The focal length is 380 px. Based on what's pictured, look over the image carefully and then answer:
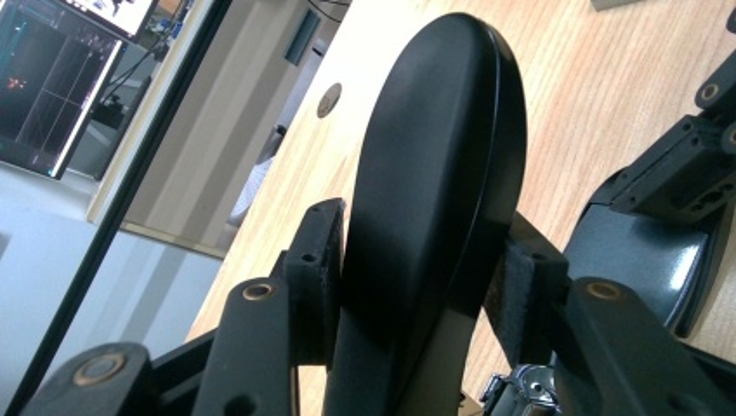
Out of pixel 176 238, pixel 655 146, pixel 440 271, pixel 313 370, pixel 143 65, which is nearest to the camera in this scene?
pixel 440 271

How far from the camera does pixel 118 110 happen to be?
5.367ft

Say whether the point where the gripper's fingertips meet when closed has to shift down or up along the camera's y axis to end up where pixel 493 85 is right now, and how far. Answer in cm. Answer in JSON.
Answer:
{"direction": "up", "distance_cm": 2.8}

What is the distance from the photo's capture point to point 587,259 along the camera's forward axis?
0.16m

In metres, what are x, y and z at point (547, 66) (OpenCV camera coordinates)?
(0.112, -0.089, 0.236)

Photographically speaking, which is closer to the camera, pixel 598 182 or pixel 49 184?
pixel 598 182

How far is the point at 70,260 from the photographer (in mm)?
1182

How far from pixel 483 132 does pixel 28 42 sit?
191.6 centimetres

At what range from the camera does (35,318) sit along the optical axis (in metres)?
1.15

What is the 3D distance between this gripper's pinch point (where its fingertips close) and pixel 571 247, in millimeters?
99

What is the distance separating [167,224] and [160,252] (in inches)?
4.06

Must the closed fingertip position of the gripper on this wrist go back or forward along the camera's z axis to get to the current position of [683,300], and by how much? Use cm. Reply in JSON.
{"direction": "forward", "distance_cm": 2.1}

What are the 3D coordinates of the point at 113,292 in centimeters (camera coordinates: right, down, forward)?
(-86.7, 28.7, 126.9)

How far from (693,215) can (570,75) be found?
0.389 ft

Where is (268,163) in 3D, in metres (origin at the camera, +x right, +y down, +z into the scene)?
(-0.535, -0.233, 1.999)

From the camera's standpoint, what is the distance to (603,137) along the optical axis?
193 millimetres

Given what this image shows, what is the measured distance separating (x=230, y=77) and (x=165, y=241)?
645 millimetres

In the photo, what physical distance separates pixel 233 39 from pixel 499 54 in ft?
4.93

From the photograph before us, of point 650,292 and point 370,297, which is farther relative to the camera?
point 650,292

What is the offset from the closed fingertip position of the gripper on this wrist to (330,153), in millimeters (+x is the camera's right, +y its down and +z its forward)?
(-52, -67, 301)

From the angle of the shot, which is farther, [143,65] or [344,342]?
[143,65]

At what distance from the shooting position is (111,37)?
150.1 cm

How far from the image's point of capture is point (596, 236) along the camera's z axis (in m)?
0.16

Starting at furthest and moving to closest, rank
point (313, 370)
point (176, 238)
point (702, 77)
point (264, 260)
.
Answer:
1. point (176, 238)
2. point (264, 260)
3. point (313, 370)
4. point (702, 77)

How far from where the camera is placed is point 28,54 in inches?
54.37

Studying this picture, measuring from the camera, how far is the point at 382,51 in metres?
0.41

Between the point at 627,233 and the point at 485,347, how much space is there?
90 mm
